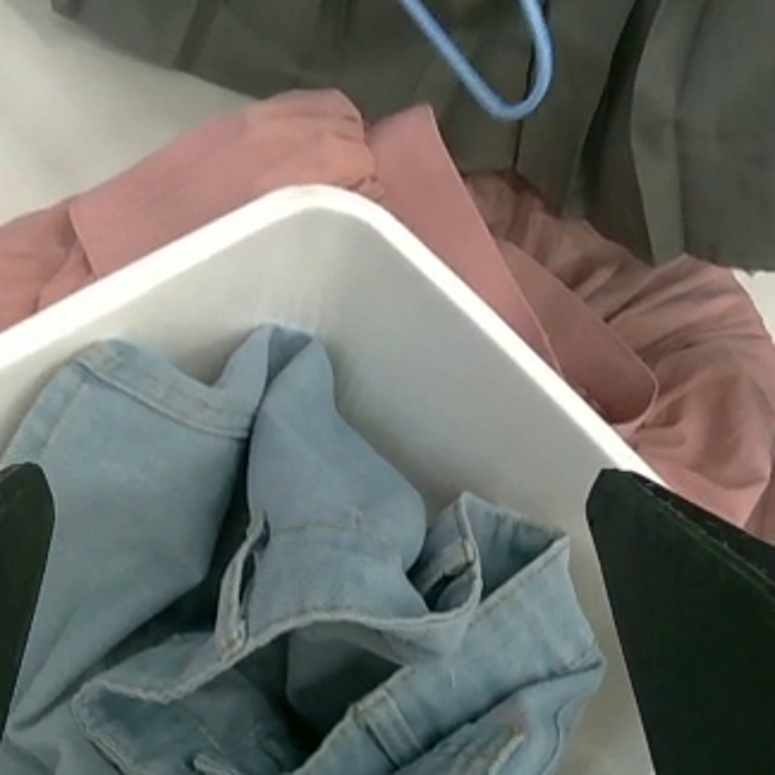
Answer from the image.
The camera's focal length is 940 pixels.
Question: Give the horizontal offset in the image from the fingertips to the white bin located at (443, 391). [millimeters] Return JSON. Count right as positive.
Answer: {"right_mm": 49}

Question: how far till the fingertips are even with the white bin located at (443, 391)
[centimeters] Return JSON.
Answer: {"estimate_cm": 19.1}

